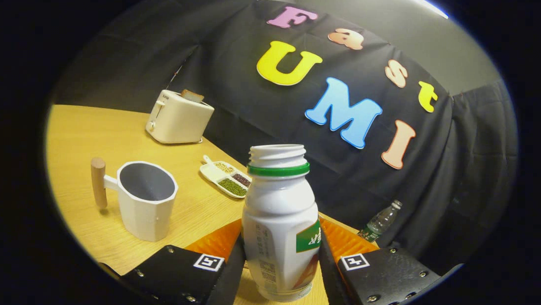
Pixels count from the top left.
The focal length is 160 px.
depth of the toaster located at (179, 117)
About 47.7 cm

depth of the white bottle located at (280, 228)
About 8.5 cm

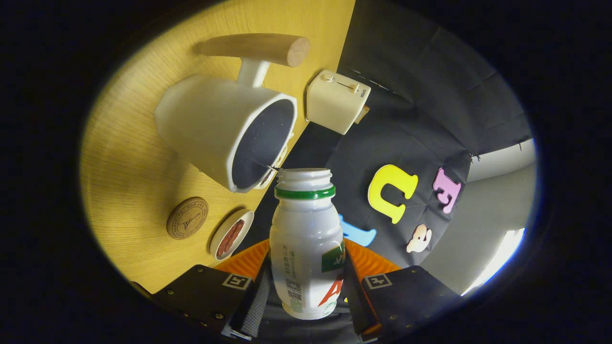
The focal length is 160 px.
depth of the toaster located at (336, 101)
About 37.5 cm

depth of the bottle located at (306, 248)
About 8.7 cm

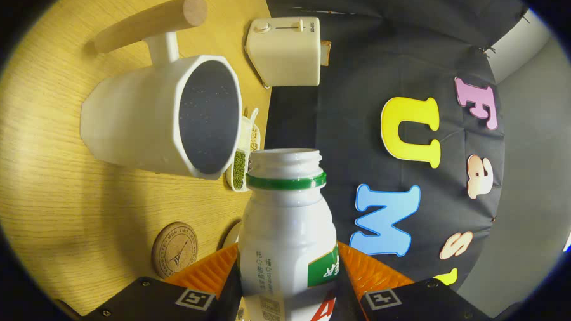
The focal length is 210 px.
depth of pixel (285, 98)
About 79.1 cm

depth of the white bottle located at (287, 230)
About 9.0 cm

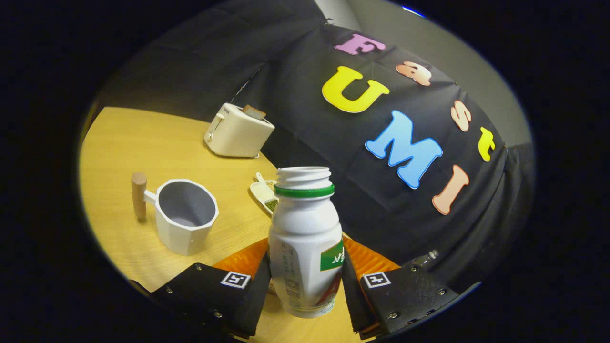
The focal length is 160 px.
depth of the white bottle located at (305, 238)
About 8.8 cm

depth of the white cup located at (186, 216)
About 17.8 cm

